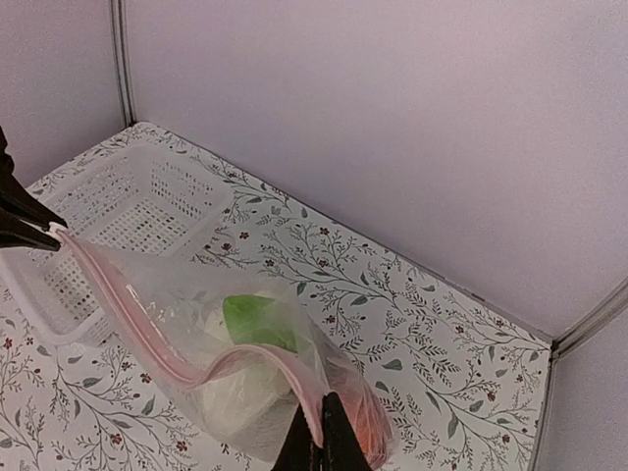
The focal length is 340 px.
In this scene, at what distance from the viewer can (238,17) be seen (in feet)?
1.602

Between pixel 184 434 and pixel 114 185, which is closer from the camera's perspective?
pixel 184 434

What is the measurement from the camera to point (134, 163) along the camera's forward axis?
56.3 centimetres

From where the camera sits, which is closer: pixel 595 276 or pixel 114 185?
pixel 595 276

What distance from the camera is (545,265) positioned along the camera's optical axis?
1.538 ft

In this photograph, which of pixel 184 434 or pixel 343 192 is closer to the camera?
pixel 184 434

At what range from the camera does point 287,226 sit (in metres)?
0.611

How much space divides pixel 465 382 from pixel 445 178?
31.7 centimetres

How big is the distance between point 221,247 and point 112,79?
0.586 metres

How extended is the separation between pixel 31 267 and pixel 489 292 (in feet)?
2.661

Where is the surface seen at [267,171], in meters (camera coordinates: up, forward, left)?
(0.130, 0.680, 0.099)

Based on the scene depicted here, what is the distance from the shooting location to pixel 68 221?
479 millimetres

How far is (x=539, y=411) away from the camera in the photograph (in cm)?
41.2

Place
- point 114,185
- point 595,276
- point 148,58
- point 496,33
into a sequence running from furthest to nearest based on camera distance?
point 148,58 > point 114,185 > point 595,276 > point 496,33

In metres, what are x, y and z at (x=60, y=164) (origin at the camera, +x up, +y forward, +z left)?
(0.179, 0.674, 0.655)

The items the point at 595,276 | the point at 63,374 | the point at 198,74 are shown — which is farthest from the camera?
the point at 198,74

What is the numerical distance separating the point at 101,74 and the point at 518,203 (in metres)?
0.951

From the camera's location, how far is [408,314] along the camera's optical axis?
517 mm

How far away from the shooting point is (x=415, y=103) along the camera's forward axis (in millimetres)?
441

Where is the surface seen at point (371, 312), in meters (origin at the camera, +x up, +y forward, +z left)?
(-0.123, 0.512, -0.088)

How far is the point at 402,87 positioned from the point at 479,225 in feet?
0.814

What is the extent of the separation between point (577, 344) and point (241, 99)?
803 millimetres

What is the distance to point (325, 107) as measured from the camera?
521mm
